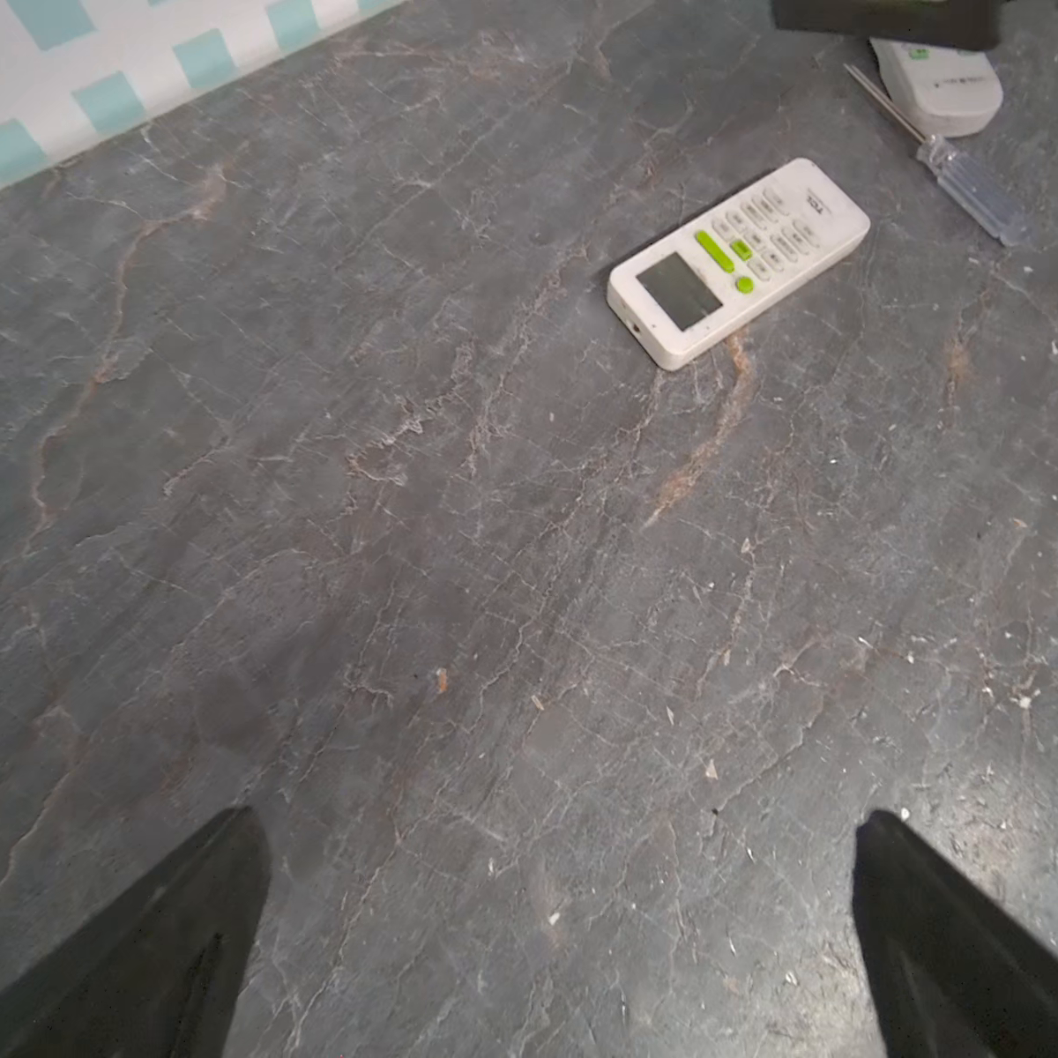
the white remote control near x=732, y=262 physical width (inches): 2.3
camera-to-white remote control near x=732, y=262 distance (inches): 11.7
